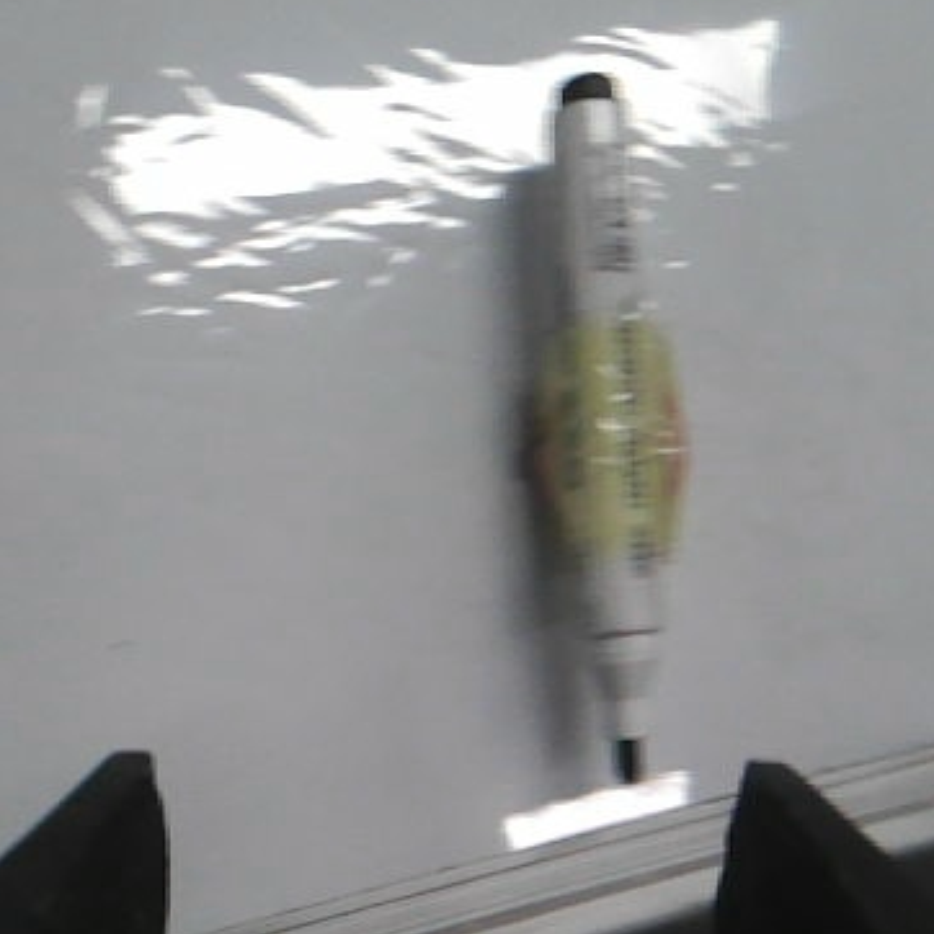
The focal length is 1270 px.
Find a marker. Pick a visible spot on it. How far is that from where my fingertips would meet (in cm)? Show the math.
Where the fingertips would meet: pixel (448, 847), depth ~ 11.6 cm
Marker: pixel (610, 406), depth ~ 23.6 cm
Ahead = object depth - fingertip depth = 23.6 - 11.6 = 12.0 cm
Right of the fingertips ~ 3.0 cm
Down from the fingertips ~ -4.8 cm
Total distance = sqrt(ahead**2 + right**2 + down**2) = sqrt(12.0**2 + 3.0**2 + (-4.8)**2) = 13.3 cm
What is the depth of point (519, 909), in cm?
23.2
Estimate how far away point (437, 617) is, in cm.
24.0
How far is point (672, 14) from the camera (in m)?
0.273
